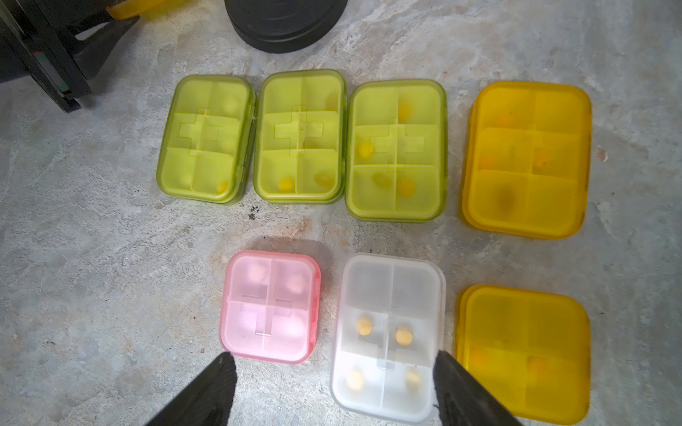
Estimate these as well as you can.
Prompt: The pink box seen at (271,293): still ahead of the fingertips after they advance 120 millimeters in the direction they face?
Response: no

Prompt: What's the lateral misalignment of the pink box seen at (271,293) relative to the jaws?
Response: 4.4 centimeters to the left

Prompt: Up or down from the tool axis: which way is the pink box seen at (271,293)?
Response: down

